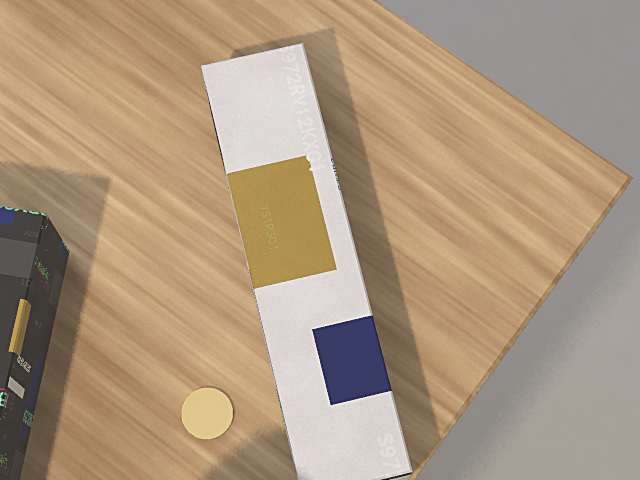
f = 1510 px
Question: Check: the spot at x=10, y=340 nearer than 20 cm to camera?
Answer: No

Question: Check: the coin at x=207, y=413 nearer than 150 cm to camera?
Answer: Yes

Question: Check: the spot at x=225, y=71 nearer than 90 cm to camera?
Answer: Yes

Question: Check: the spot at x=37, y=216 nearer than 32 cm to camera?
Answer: No

